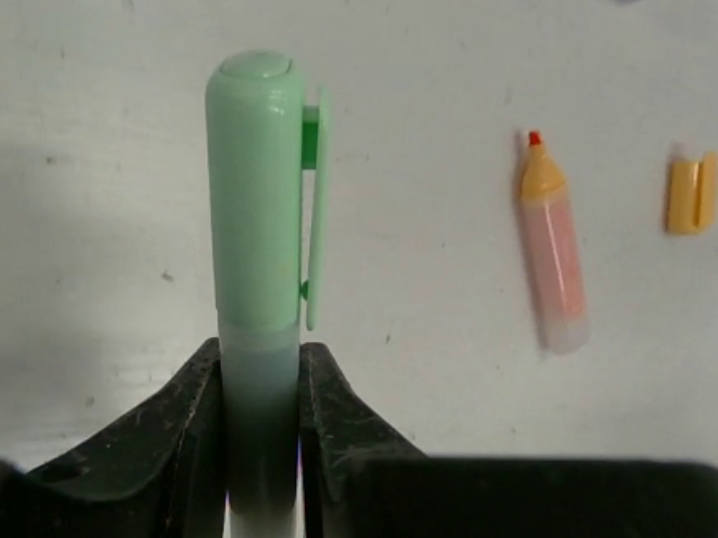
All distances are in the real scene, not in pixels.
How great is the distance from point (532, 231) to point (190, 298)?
0.534ft

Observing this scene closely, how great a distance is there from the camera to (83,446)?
0.274 ft

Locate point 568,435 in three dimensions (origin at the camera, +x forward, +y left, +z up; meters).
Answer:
(0.336, -0.105, -0.084)

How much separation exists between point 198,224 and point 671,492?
0.18 meters

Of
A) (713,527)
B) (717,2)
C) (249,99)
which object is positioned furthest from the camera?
(717,2)

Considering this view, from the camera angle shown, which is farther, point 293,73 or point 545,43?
point 545,43

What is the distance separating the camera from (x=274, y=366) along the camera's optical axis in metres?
0.11

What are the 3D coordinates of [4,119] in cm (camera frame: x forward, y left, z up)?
(15.9, 9.2, 3.9)

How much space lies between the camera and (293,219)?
0.10 meters

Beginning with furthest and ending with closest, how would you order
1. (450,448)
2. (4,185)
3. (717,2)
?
(717,2), (450,448), (4,185)

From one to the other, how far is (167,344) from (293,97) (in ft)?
0.40

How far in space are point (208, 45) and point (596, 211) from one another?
21.9cm

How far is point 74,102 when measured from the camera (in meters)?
0.17

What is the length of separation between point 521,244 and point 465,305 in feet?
0.14

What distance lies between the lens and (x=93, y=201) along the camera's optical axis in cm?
17.6

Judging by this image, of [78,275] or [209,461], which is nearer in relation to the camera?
[209,461]

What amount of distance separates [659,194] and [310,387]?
1.043 feet

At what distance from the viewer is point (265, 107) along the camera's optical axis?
0.293ft

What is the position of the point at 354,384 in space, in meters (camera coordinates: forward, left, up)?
(0.243, 0.002, -0.043)

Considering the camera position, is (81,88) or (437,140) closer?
(81,88)

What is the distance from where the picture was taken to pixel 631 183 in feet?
1.16

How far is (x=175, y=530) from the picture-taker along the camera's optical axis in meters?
0.07

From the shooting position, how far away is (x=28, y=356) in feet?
0.55
